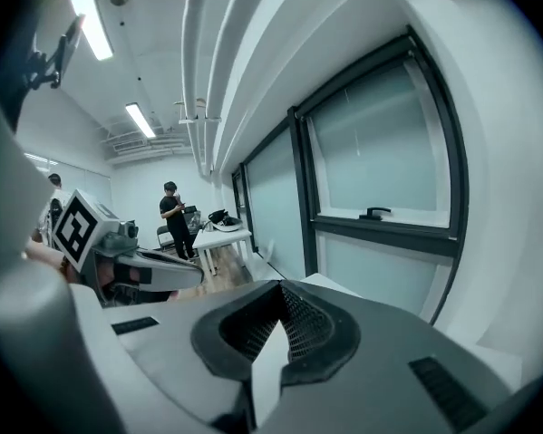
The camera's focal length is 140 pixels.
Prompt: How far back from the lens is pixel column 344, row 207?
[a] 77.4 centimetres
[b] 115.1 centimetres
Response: [a] 77.4 centimetres

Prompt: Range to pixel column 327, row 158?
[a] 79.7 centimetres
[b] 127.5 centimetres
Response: [a] 79.7 centimetres

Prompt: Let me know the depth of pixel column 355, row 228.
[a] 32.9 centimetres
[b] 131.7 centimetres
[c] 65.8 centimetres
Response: [c] 65.8 centimetres

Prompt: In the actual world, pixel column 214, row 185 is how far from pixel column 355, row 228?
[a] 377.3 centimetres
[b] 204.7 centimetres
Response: [a] 377.3 centimetres

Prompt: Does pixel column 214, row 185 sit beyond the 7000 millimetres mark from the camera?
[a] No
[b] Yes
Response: [a] No

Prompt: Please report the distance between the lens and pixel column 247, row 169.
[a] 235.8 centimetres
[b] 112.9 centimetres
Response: [a] 235.8 centimetres

